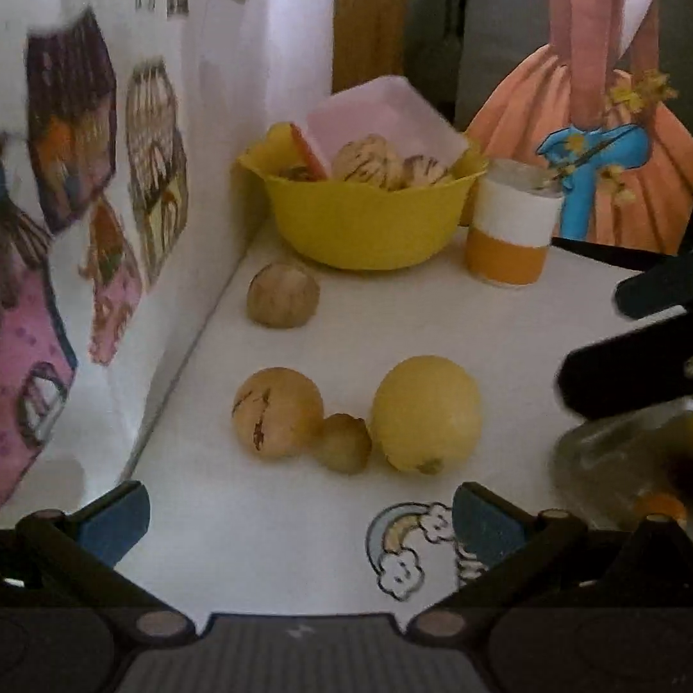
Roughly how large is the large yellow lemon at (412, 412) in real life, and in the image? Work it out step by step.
Real span: about 5.2 cm
Endpoints: (372, 408), (481, 420)
Apparent span = sqrt((481 - 372)^2 + (420 - 408)^2) = 110 px
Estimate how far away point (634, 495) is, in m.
0.214
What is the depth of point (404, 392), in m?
0.213
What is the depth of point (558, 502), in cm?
21.5
